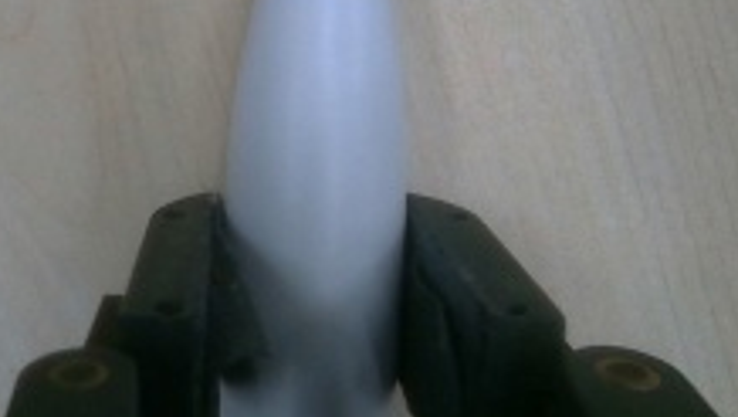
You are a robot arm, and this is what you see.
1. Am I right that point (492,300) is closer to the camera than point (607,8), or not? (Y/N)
Y
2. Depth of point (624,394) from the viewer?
7 cm
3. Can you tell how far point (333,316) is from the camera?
8 cm
